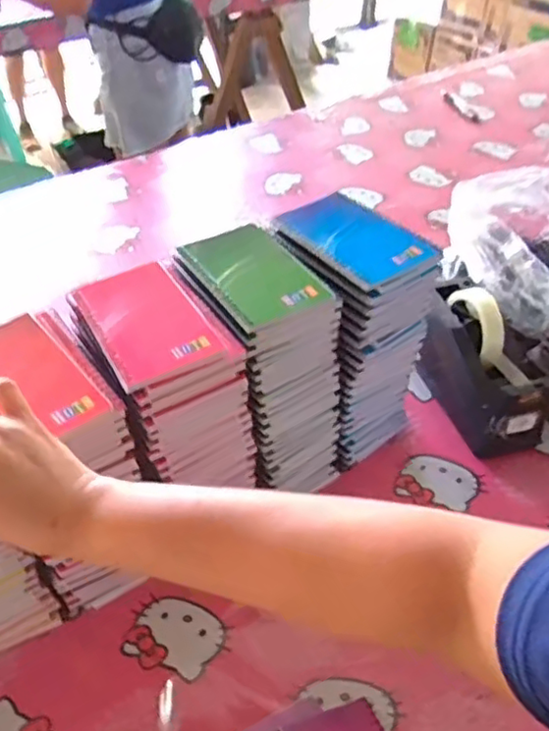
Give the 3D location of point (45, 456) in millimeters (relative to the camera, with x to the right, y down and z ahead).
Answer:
(-135, 55, 361)

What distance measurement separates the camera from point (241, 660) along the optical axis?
520mm

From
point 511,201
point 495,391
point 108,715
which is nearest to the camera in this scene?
point 108,715

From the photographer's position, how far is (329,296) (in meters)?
0.529

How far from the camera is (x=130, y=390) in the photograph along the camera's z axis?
17.73 inches

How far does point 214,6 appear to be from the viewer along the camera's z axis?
211.5 centimetres

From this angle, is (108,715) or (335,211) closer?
(108,715)

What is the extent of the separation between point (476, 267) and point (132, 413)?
0.492 metres

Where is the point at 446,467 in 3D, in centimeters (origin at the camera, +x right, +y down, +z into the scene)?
(18.4, 11.4, 68.8)

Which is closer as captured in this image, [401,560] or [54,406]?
[401,560]

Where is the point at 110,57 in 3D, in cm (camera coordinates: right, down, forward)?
(-41.7, -75.2, 172.3)

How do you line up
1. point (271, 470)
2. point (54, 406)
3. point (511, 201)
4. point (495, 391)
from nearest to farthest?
point (54, 406), point (271, 470), point (495, 391), point (511, 201)

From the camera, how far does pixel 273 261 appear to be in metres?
0.558

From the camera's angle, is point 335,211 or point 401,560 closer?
point 401,560

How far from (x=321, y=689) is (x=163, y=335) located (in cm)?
32.1

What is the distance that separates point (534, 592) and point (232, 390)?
29.2 cm

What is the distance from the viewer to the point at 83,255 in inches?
40.05

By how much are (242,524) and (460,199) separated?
0.613 meters

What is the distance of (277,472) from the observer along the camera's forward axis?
23.69 inches

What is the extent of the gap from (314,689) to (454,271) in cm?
52.8

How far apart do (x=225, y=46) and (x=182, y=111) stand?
0.542 meters

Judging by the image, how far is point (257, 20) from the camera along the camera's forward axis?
214.8 cm

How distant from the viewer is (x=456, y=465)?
2.264 ft
